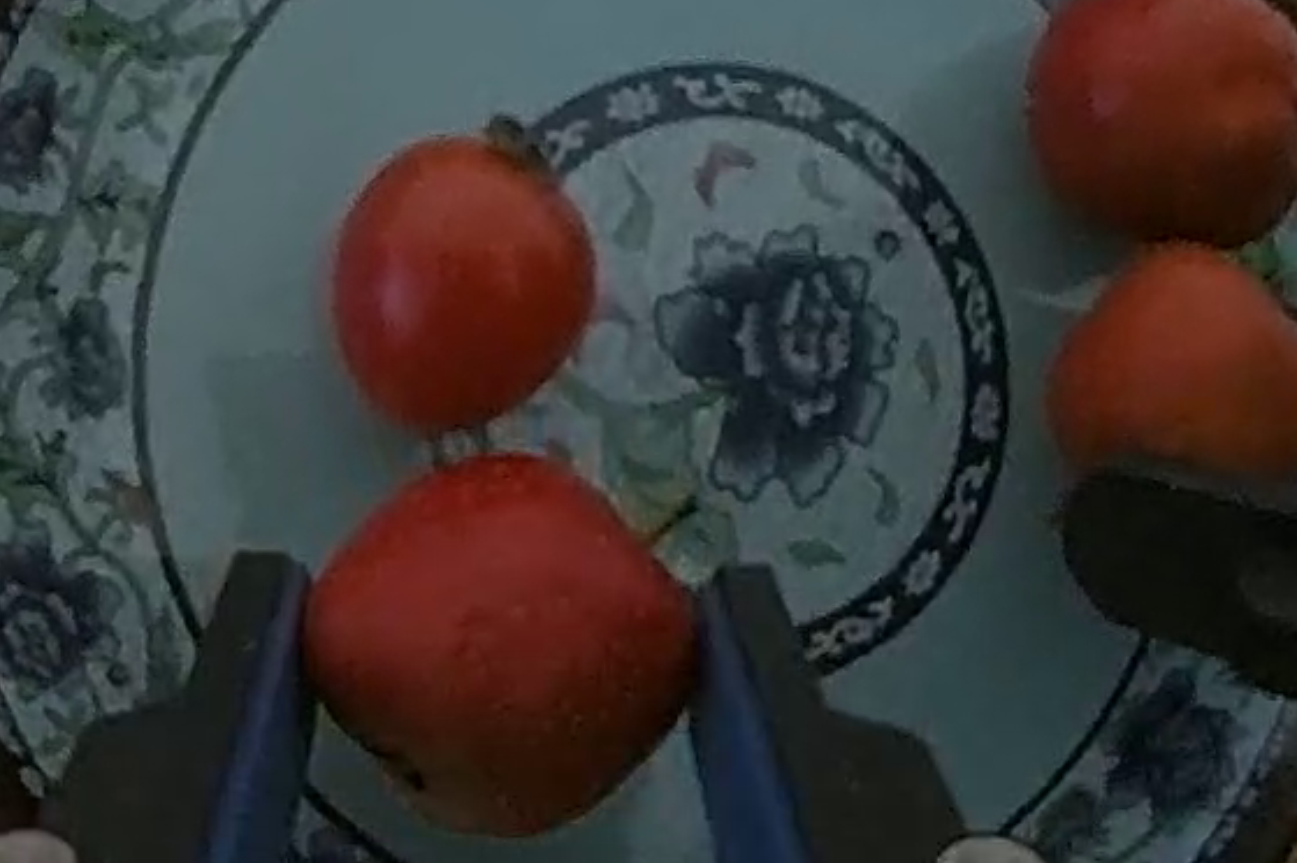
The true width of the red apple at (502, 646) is 3.0 cm.
